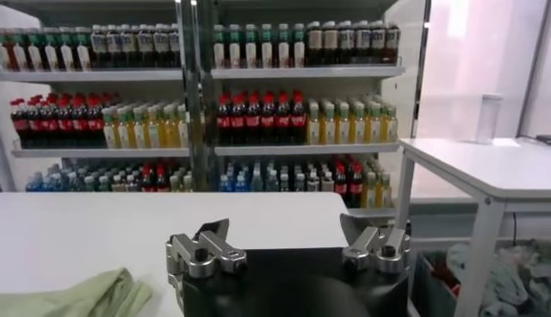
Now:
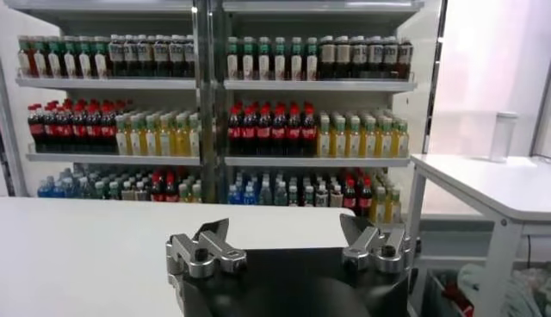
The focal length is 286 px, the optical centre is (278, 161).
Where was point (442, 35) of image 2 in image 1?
[428, 20]
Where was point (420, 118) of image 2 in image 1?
[408, 103]
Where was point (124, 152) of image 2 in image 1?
[112, 145]
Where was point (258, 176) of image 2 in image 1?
[249, 165]
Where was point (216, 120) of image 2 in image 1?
[205, 110]
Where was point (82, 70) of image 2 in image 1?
[64, 62]
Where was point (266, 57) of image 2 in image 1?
[253, 44]
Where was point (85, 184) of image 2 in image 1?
[74, 179]
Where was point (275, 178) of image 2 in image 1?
[267, 167]
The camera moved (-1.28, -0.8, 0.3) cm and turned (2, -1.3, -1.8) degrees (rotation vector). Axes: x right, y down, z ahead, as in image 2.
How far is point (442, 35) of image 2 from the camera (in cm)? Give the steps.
Same point in image 1: (428, 20)
Lens distortion: small
Corrected for the turn = (428, 20) rotated by (-2, 1.3, 1.8) degrees = (438, 35)
Parallax in x = 438 - 442 = -4 px, too small to triangulate
Depth by eye ~ 113.3 cm
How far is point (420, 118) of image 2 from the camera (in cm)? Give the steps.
Same point in image 1: (408, 103)
Lens distortion: small
Corrected for the turn = (408, 103) rotated by (-2, 1.3, 1.8) degrees = (417, 117)
Parallax in x = 417 - 420 = -3 px, too small to triangulate
Depth by eye ~ 163.0 cm
